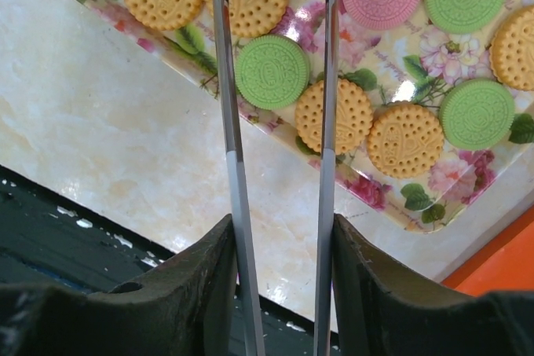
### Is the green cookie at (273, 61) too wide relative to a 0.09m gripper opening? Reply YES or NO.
NO

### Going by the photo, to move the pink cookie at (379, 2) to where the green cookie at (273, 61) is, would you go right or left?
Left

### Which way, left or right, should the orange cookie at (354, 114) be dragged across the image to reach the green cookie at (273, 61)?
Left

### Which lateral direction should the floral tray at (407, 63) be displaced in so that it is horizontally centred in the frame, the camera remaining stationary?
Left

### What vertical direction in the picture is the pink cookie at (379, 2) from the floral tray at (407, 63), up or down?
Up

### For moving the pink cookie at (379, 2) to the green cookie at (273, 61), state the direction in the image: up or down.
Down

